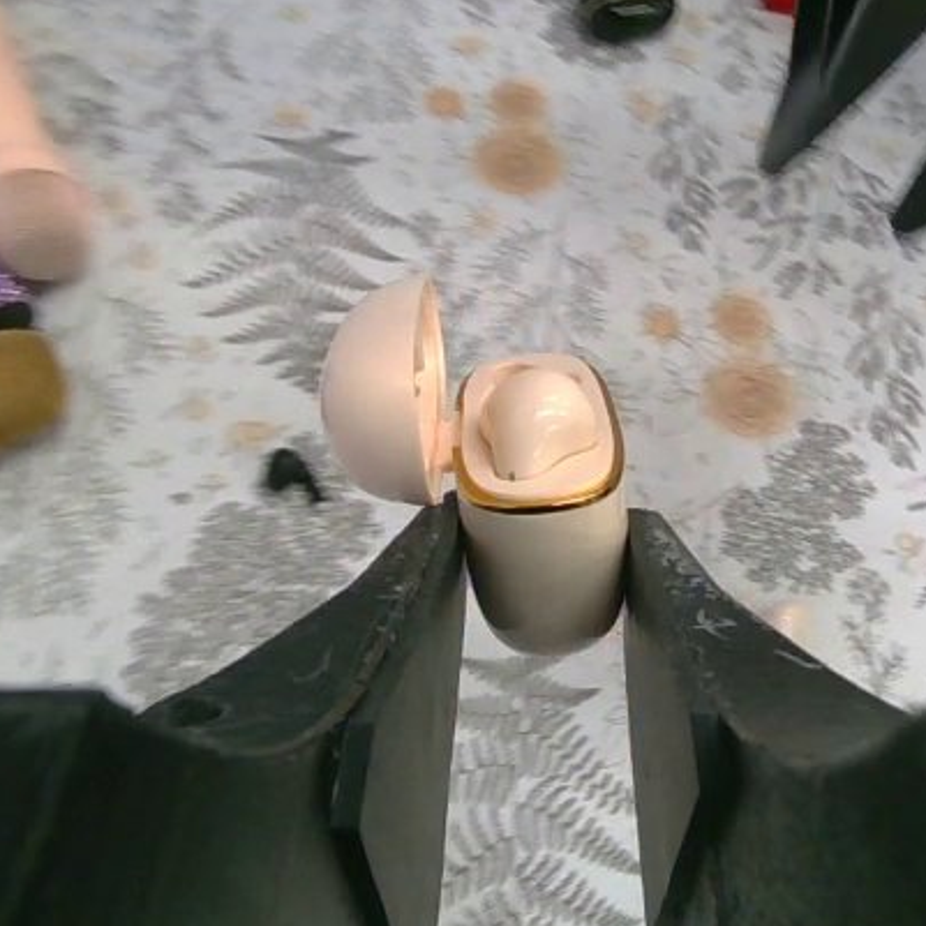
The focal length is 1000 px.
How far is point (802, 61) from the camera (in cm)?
25.9
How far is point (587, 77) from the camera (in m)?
0.539
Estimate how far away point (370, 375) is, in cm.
12.0
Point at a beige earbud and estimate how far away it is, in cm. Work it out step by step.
Pixel: (541, 426)
Edges: (486, 442), (585, 392)
Apparent size = sqrt((585 - 486)**2 + (442 - 392)**2) = 111 px
True size ~ 1.5 cm
Distance from the camera = focal length * true size / apparent size = 1000 * 1.5 / 111 = 13.5 cm
